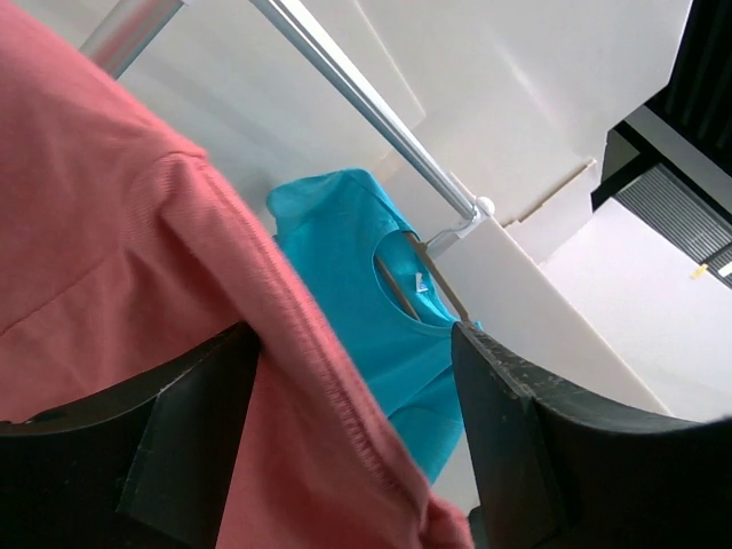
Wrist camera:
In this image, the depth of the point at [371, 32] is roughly 63.9 centimeters.
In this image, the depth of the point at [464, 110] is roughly 90.4 centimeters.
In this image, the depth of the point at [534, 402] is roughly 8.0 centimeters.
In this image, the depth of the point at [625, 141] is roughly 359.2 centimeters.
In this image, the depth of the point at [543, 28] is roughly 83.9 centimeters.
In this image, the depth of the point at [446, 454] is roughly 55.3 centimeters.
